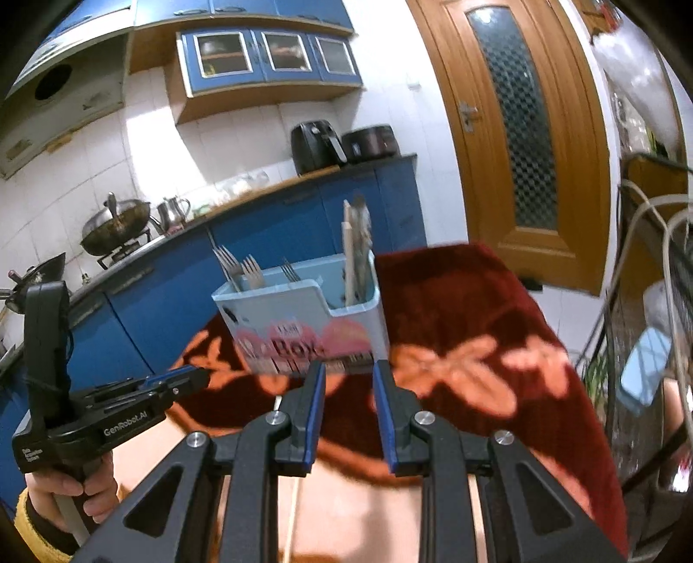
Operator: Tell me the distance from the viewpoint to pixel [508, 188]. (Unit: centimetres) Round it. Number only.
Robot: 113
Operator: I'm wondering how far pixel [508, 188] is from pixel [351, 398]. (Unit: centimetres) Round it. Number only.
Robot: 140
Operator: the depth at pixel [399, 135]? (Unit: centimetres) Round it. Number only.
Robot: 137
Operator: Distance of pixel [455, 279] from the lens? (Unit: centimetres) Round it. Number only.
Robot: 39
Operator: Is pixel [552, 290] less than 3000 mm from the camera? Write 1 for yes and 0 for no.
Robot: 1
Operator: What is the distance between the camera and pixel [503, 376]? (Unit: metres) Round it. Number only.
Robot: 0.22
